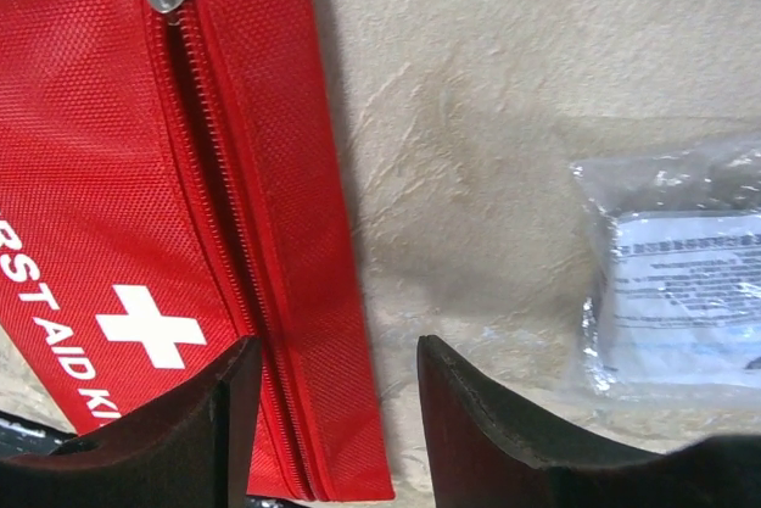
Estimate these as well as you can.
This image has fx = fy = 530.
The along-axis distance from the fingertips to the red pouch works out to 3 cm.
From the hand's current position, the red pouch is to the left.
